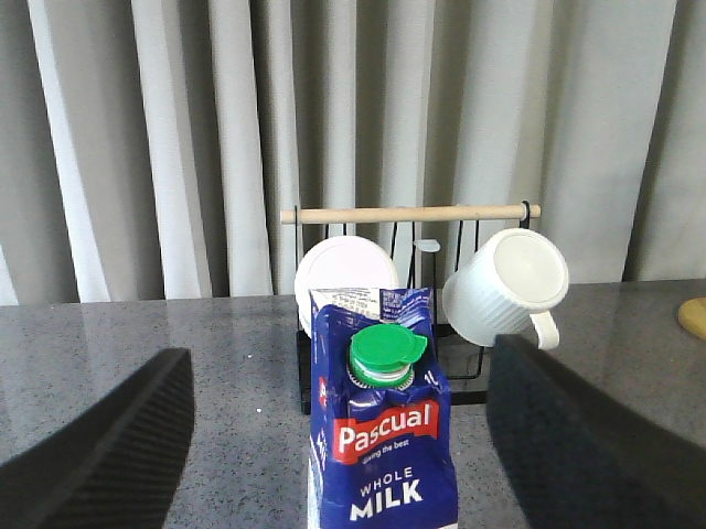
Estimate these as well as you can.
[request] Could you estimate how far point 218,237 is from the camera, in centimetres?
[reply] 70.8 cm
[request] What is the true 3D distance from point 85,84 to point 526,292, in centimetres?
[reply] 51.6 cm
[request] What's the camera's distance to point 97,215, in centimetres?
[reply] 65.0 cm
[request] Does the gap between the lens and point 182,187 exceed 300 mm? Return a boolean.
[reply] true
